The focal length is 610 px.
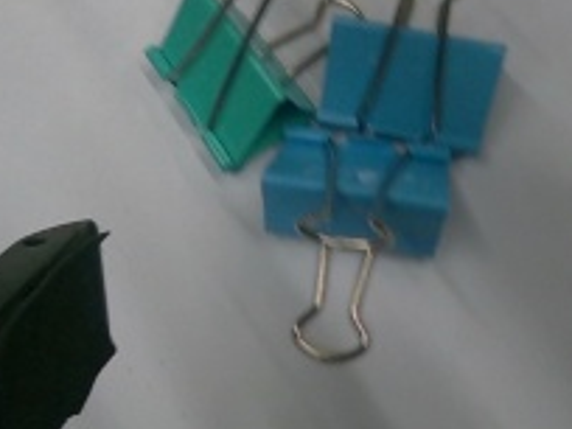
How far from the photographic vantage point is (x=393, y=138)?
0.151 metres

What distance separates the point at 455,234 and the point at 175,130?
0.259ft

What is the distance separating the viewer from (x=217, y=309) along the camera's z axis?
0.498 ft

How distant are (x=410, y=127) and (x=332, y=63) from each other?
0.083 feet

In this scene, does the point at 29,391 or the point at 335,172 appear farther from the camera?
the point at 335,172

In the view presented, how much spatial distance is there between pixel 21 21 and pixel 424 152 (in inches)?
4.87

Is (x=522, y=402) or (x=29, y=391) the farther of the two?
(x=522, y=402)

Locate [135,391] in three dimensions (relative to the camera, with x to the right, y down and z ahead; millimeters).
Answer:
(-36, 43, 148)

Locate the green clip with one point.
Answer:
(222, 91)

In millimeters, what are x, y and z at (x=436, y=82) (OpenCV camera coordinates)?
(36, -32, 147)

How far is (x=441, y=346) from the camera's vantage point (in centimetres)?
14.4

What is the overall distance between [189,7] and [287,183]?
0.055 meters

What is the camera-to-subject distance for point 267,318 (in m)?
0.150

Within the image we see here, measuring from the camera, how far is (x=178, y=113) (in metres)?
0.168

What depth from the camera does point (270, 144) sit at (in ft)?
0.527

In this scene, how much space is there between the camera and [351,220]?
144 mm

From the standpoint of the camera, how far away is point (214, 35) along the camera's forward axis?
15.5cm

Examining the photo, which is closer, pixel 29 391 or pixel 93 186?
pixel 29 391
